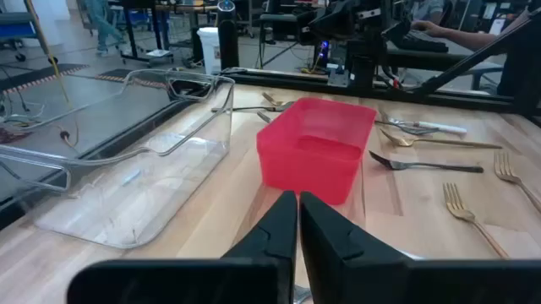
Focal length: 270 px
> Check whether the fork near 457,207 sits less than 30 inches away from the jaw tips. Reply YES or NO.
YES
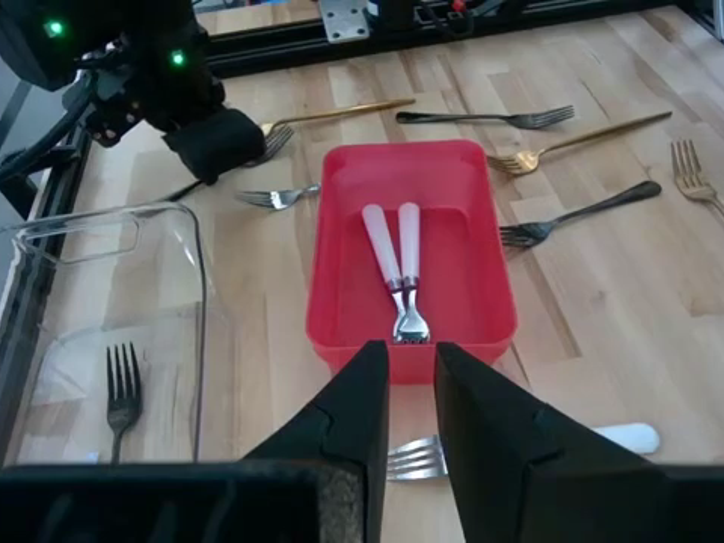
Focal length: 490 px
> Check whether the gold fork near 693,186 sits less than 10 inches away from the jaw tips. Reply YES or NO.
NO
